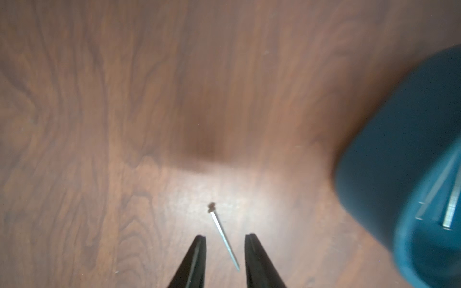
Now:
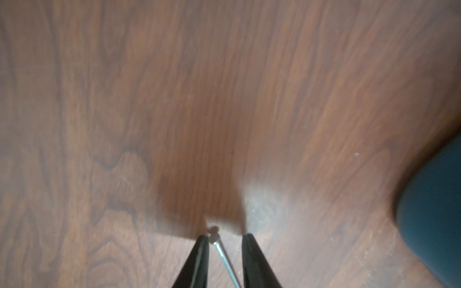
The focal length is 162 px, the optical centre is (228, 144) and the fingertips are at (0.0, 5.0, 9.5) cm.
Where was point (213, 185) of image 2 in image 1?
[202, 174]
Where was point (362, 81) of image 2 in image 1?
[290, 100]
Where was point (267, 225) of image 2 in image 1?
[243, 203]
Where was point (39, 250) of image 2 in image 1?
[87, 229]
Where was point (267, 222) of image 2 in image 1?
[243, 200]
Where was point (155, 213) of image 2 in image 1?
[164, 197]
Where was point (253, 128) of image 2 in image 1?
[224, 135]
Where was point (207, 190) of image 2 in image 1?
[198, 177]
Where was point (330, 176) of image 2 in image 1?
[282, 163]
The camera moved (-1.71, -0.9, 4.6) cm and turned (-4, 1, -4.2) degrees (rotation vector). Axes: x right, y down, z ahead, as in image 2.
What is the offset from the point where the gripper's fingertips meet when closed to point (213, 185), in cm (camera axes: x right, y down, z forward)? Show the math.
Match in image 1: (202, 174)
Lens distortion: small
Corrected for the turn = (202, 174) rotated by (4, -1, 4.2) degrees = (198, 160)
Disparity in y = 160 − 185 = -25 px
Pixels from centre = 160 − 144 = 16 px
Depth = (focal length × move down − pixels from centre × move ahead) / disparity = (162 × (-0.9) − 16 × 4.6) / (-25) = (-145.8 − 73.6) / (-25) = -219.4 / (-25) = 8.8 cm
Right of the camera = (x − centre x) × depth / focal length = (213 − 228) × 8.8 / 162 = -0.8 cm
Down from the camera = (y − centre y) × depth / focal length = (185 − 144) × 8.8 / 162 = 2.2 cm
From the fingertips = (right, down, depth) − fingertips = (-0.8, 2.2, 8.8) − (0.0, 5.0, 9.5) = (-0.8, -2.8, -0.7) cm
Between the fingers? no
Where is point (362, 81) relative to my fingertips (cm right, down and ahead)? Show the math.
Match in image 1: (290, 100)
Lens distortion: small
Corrected for the turn = (290, 100) rotated by (4, -1, 4.2) degrees = (292, 93)
Disparity in x = 292 − 362 = -70 px
Pixels from centre = 292 − 228 = 64 px
Depth = (focal length × move right − pixels from centre × move ahead) / disparity = (162 × (-1.71) − 64 × 4.6) / (-70) = (-277.02 − 294.4) / (-70) = -571.42 / (-70) = 8.2 cm
Right of the camera ≈ 6.8 cm
Down from the camera ≈ -3.0 cm
From the fingertips = (right, down, depth) − fingertips = (6.8, -3.0, 8.2) − (0.0, 5.0, 9.5) = (6.8, -8.0, -1.3) cm
Between the fingers? no
